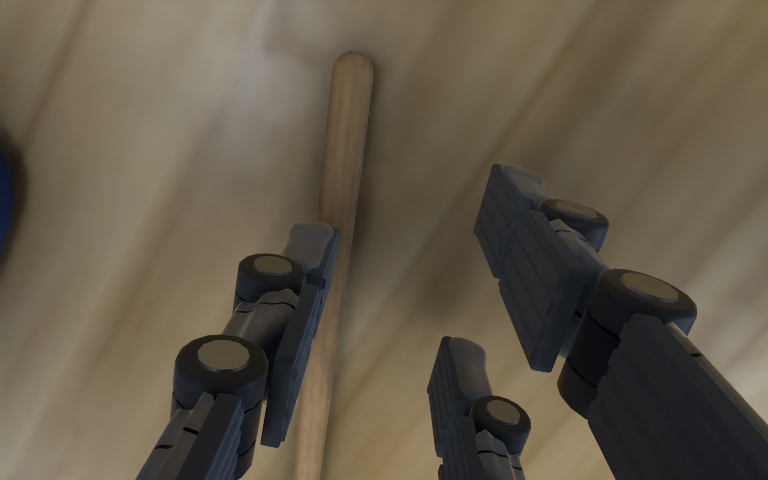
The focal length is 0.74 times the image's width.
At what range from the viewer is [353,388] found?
220 millimetres

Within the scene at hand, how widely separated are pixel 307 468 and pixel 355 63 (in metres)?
0.147

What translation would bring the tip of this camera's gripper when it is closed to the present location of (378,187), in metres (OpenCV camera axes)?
(-0.005, -0.035, 0.047)

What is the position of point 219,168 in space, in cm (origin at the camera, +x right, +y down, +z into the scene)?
(-5.4, -2.3, 18.8)

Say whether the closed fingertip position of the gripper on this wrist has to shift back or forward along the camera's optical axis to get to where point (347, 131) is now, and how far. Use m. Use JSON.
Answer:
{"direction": "forward", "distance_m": 0.028}

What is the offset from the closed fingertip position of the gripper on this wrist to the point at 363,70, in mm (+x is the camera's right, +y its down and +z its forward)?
(-9, -67, 23)

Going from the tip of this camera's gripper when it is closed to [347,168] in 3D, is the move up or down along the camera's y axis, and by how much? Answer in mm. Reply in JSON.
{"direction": "up", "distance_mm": 39}

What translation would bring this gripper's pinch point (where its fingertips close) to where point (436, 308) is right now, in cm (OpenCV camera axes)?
(1.6, 0.8, 6.3)

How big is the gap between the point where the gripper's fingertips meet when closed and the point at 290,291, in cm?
3.5

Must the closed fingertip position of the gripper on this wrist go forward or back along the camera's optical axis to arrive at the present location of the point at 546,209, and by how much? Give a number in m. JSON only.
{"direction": "back", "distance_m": 0.027}

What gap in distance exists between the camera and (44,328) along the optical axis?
20.5cm

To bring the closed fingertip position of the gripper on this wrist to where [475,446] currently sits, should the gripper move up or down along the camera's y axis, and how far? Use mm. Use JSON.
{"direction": "down", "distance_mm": 30}

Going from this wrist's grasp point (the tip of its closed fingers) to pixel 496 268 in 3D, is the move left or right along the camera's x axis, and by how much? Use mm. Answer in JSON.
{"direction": "right", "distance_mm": 23}

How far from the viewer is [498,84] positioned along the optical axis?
18.3cm

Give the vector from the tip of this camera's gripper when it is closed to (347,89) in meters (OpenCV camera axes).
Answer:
(-0.014, -0.061, 0.024)

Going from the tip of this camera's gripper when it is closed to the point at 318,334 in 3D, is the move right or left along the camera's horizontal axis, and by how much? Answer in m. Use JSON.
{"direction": "left", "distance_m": 0.026}

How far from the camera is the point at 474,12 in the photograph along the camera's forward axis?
0.175 meters

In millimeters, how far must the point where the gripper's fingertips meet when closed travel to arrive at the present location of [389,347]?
72

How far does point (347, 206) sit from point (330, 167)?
14 mm
